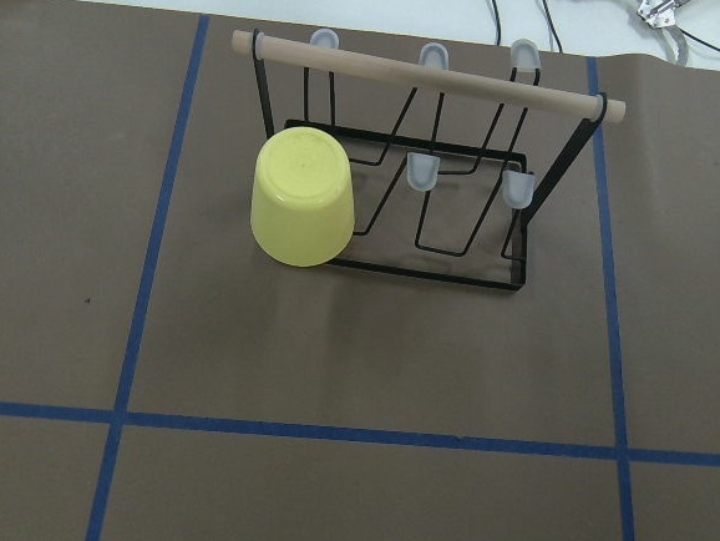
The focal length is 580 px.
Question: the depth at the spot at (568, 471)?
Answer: 45.7cm.

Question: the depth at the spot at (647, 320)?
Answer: 50.4cm.

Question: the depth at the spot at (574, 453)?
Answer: 46.2cm.

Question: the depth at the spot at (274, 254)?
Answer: 41.9cm.

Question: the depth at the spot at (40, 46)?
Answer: 56.9cm.

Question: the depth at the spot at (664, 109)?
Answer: 58.4cm.

